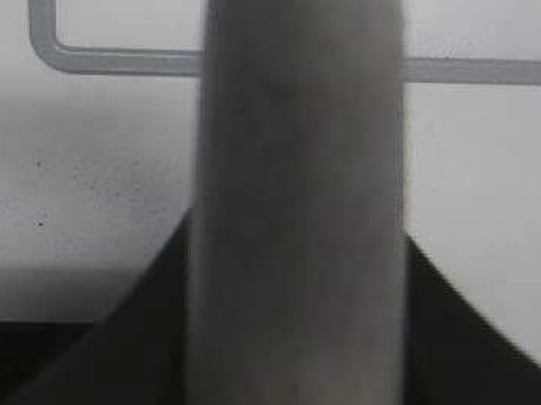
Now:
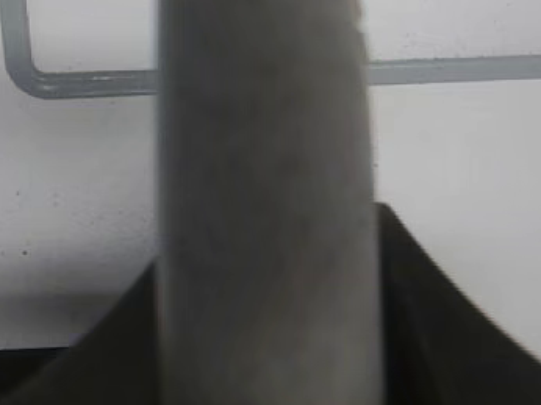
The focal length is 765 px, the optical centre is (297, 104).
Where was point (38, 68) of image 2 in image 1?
[62, 42]
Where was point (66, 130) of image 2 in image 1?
[87, 107]
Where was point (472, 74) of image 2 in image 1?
[481, 75]
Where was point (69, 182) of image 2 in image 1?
[87, 158]
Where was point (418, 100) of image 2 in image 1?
[427, 98]
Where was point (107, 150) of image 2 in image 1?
[125, 129]
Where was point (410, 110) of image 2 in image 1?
[419, 107]
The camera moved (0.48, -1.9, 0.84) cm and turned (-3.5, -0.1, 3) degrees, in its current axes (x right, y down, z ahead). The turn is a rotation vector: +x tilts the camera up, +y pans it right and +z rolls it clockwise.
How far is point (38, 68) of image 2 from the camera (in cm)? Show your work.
In image 1: (62, 42)
Lens distortion: small
Without the rotation = (62, 42) rotated by (3.5, 0.1, -3) degrees = (58, 7)
Parallax in y = 7 − 68 = -61 px
Pixels from centre = 7 − 104 = -97 px
Depth = (focal length × move down − pixels from centre × move ahead) ÷ parallax = (765 × (-1.9) − (-97) × 0.84) ÷ (-61) = (-1453.5 − (-81.48)) ÷ (-61) = -1372.02 ÷ (-61) = 22.5 cm
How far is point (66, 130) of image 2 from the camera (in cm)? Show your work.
In image 1: (87, 107)
Lens distortion: small
Without the rotation = (87, 107) rotated by (3.5, 0.1, -3) degrees = (87, 71)
Parallax in y = 71 − 130 = -59 px
Pixels from centre = 71 − 104 = -33 px
Depth = (focal length × move down − pixels from centre × move ahead) ÷ parallax = (765 × (-1.9) − (-33) × 0.84) ÷ (-59) = (-1453.5 − (-27.72)) ÷ (-59) = -1425.78 ÷ (-59) = 24.2 cm
